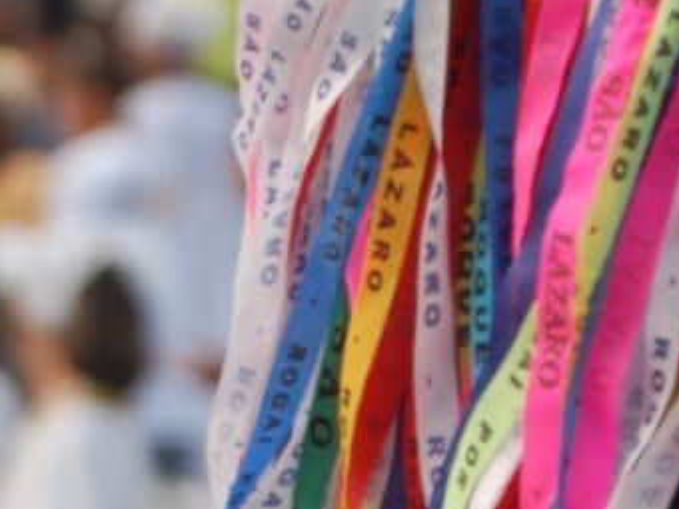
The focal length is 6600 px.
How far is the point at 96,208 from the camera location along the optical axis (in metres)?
18.0

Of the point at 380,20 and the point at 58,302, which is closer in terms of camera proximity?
the point at 380,20

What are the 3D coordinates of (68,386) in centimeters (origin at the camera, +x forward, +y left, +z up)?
(1450, 59, -29)

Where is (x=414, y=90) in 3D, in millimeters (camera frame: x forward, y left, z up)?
(4058, -46, 101)

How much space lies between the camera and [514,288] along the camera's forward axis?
388 centimetres

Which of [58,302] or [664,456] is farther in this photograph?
[58,302]

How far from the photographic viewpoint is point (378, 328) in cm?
402

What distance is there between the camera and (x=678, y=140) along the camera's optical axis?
3759 millimetres

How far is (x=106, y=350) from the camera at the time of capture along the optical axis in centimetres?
1438

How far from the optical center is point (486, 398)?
387 centimetres

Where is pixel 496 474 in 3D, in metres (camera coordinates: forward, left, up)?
(3.81, -0.09, -0.13)

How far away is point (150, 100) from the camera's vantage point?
1920 cm

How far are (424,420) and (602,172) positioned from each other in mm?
303

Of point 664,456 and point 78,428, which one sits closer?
point 664,456

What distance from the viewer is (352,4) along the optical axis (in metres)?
4.07

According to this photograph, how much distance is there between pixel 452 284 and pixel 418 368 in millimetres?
55

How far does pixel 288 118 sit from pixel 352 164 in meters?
0.08

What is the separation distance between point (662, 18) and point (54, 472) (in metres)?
10.2

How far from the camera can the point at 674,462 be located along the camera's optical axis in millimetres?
3656

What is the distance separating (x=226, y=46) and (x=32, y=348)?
14.6ft

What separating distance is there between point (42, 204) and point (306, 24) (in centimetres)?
1516
